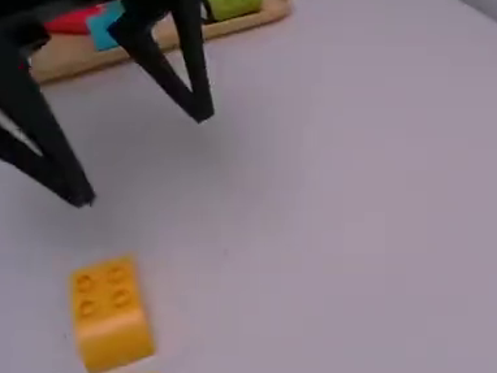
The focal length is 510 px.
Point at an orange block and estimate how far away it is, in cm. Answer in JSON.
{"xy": [112, 332], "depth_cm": 24.1}
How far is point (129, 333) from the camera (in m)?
0.244
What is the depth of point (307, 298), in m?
0.278
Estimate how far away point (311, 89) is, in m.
0.415
